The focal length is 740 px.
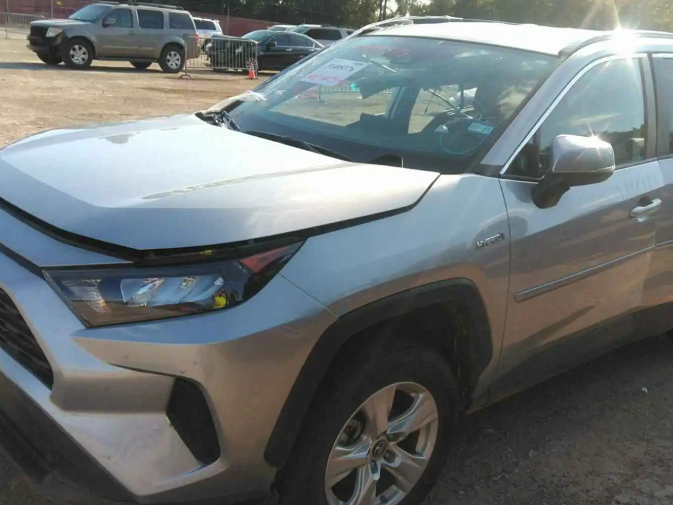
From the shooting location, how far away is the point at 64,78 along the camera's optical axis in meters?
18.2

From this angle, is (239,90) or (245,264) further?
(239,90)

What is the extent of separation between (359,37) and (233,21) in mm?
59072

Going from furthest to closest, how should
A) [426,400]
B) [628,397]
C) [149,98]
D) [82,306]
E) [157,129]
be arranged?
[149,98] → [628,397] → [157,129] → [426,400] → [82,306]

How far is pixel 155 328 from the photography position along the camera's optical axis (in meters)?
2.03

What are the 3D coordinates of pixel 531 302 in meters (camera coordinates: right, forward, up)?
(0.77, 2.90, -0.20)

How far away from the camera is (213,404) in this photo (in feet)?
6.71

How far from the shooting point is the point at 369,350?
2374mm

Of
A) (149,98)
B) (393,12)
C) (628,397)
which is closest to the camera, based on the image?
(628,397)

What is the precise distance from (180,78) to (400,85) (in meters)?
19.6

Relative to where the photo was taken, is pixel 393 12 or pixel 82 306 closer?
pixel 82 306

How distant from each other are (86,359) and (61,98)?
1334 cm

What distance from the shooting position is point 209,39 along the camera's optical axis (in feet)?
84.9

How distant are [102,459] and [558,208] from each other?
1903mm

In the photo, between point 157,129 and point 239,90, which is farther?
point 239,90

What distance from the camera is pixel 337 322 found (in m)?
2.21

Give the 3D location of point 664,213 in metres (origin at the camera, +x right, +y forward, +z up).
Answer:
(1.56, 3.46, 0.19)

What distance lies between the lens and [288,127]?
3296 millimetres

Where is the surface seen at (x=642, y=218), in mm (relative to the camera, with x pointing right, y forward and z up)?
(1393, 3318, 155)

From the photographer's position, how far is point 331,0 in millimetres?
71152

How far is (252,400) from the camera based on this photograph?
6.89 ft

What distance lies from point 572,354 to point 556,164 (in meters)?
1.01

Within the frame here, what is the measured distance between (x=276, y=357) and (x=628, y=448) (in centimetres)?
220
